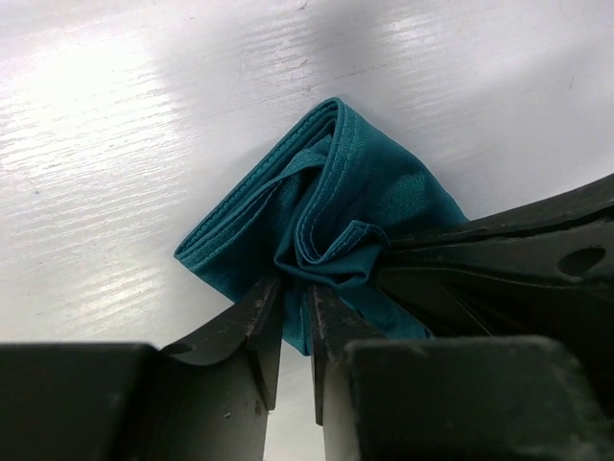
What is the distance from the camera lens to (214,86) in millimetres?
126

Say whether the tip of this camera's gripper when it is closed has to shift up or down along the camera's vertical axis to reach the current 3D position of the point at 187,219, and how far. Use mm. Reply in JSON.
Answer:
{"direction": "up", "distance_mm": 22}

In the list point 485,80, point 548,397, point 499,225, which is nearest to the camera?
point 548,397

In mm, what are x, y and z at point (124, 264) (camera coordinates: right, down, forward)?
(-68, 11, 138)

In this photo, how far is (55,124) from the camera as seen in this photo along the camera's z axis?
0.389 ft

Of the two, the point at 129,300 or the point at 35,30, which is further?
the point at 129,300

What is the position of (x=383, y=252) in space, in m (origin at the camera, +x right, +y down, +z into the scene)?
(0.026, 0.006, 0.133)

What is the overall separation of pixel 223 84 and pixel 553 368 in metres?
0.123

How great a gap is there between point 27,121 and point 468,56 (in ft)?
0.509

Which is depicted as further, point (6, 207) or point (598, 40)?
point (598, 40)

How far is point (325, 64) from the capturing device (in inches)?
5.18

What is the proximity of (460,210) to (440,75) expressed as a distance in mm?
53

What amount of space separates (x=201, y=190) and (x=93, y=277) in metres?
0.051

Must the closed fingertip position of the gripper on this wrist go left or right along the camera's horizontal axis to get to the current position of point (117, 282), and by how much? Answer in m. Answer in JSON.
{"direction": "left", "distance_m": 0.066}

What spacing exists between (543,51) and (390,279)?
4.43 inches

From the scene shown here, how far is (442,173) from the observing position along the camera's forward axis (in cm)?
15.6

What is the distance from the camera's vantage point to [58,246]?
13.1cm

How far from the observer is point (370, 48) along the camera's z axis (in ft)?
0.437

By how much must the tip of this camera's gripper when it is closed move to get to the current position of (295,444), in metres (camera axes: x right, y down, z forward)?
(-0.001, 0.088, 0.037)

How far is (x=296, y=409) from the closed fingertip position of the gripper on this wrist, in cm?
7.4

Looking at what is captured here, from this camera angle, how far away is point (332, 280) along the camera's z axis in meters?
0.129

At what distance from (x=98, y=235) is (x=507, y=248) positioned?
0.130m

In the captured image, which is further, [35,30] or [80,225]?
[80,225]

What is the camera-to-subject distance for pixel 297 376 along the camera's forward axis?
6.87 inches

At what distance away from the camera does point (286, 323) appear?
146mm

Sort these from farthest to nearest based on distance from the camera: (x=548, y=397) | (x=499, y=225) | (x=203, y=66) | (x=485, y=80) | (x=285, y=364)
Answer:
(x=285, y=364) > (x=485, y=80) > (x=203, y=66) > (x=499, y=225) > (x=548, y=397)

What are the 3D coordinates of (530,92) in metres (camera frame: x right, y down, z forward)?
(0.091, -0.059, 0.153)
